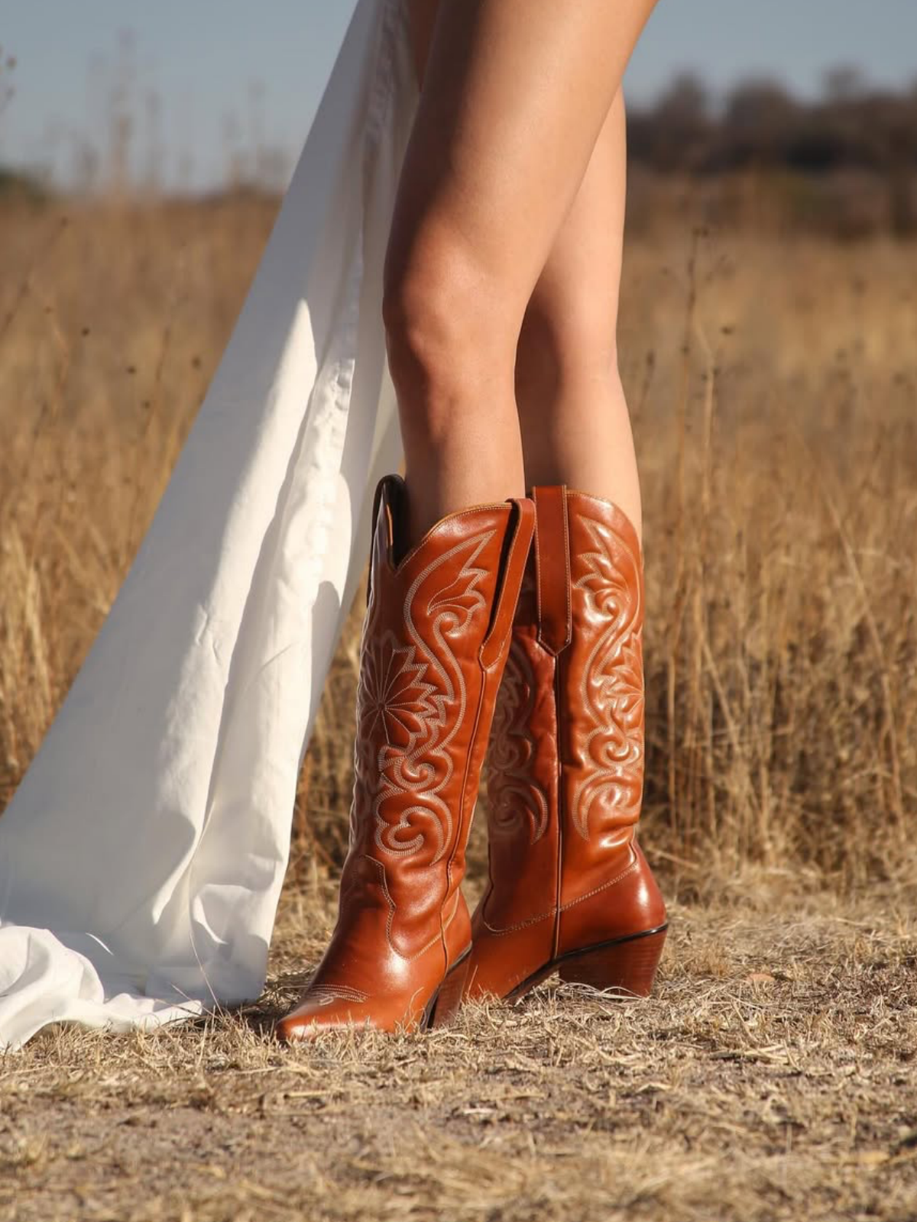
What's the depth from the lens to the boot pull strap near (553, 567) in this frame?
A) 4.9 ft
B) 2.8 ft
A
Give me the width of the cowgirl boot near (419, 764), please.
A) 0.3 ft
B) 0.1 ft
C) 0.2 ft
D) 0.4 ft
A
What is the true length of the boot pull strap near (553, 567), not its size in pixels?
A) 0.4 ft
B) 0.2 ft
A
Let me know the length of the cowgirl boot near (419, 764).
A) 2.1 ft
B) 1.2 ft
B
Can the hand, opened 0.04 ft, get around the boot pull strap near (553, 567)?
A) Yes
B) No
B
